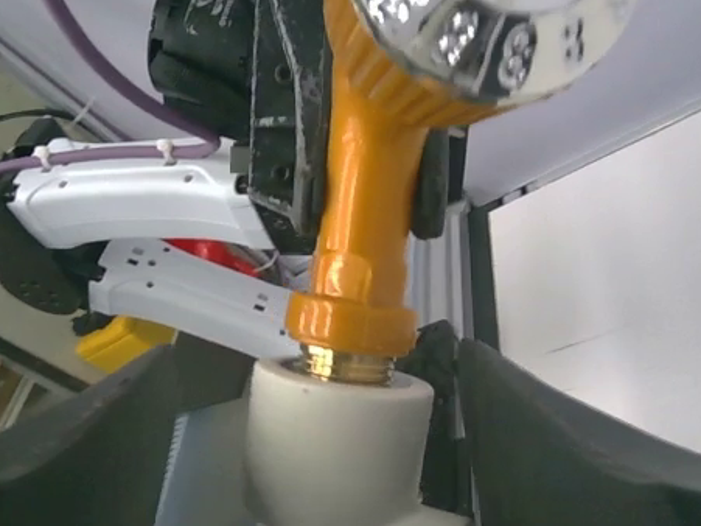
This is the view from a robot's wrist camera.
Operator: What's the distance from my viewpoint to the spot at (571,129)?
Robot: 0.692 m.
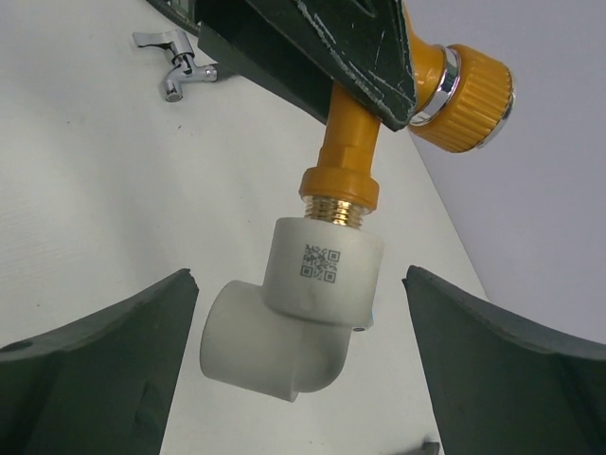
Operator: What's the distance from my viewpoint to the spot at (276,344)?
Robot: 0.118 m.
